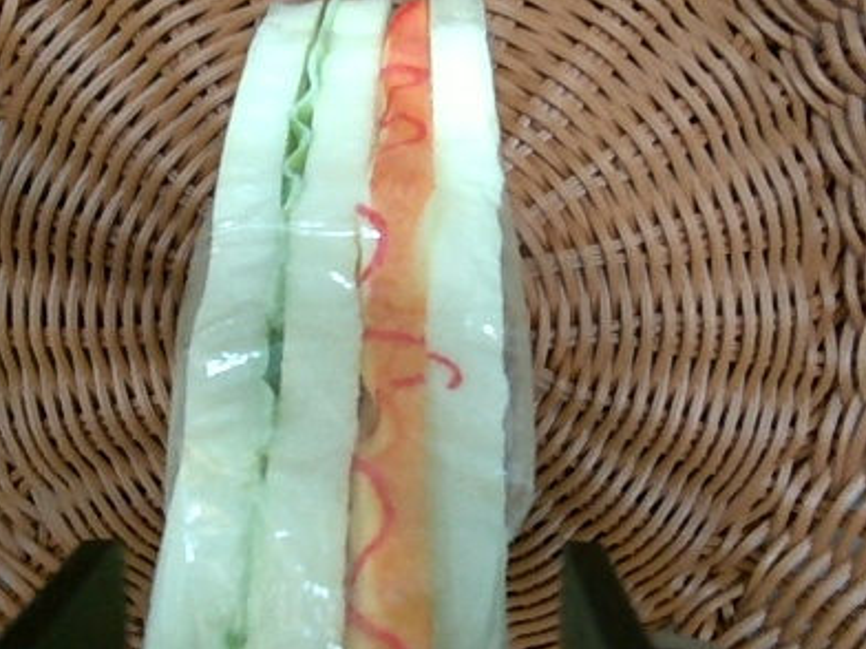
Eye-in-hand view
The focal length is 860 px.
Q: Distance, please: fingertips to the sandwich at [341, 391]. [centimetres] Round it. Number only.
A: 5
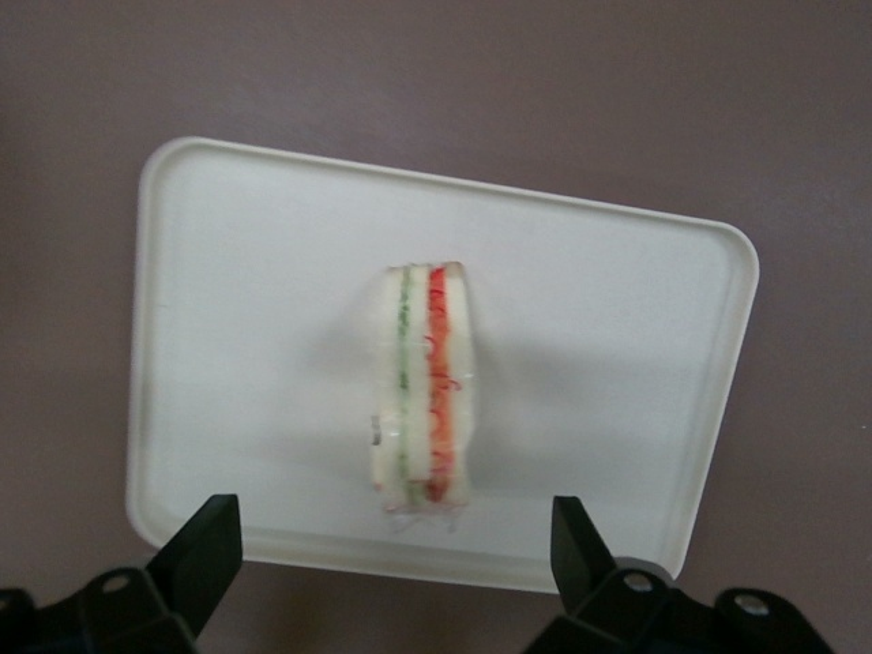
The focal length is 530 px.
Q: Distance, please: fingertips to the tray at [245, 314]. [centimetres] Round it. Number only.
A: 21
